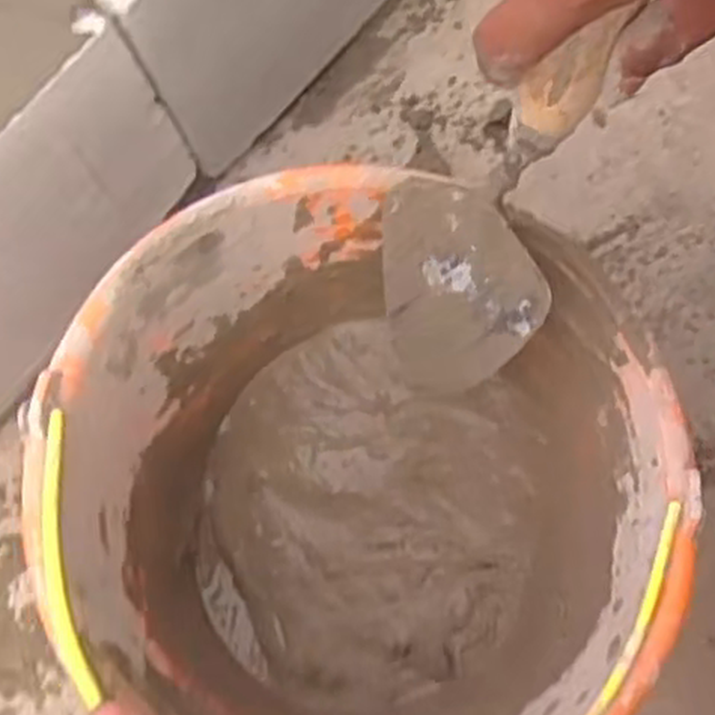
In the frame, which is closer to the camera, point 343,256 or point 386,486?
point 343,256

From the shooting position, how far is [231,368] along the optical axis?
1.813 ft

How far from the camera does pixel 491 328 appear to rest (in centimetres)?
43.2

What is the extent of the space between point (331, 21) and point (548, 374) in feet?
1.140

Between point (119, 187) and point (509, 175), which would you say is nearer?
point (509, 175)

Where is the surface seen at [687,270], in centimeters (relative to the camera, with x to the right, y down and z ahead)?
(24.1, -6.4, 65.6)

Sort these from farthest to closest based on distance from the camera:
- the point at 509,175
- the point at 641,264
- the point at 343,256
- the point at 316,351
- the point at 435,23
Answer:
1. the point at 435,23
2. the point at 641,264
3. the point at 316,351
4. the point at 343,256
5. the point at 509,175

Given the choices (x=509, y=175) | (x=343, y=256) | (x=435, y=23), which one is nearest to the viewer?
(x=509, y=175)

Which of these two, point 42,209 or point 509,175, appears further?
point 42,209

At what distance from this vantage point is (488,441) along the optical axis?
0.560 metres

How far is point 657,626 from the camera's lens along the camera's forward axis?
38.2cm

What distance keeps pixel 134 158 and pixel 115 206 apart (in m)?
0.034

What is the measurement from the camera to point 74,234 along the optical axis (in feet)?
1.991

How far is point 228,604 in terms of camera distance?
0.590 m

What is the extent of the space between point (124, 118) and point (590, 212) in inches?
13.22

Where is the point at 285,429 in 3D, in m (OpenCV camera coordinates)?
(-0.045, 0.045, 0.582)

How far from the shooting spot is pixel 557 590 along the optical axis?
52.9 cm

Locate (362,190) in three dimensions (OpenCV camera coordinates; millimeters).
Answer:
(3, -85, 469)

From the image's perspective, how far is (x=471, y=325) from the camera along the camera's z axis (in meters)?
0.440

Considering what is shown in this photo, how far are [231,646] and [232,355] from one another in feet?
0.589

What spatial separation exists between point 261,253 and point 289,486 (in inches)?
6.40

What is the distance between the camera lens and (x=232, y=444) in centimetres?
59.4

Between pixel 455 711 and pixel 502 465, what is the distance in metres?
0.149
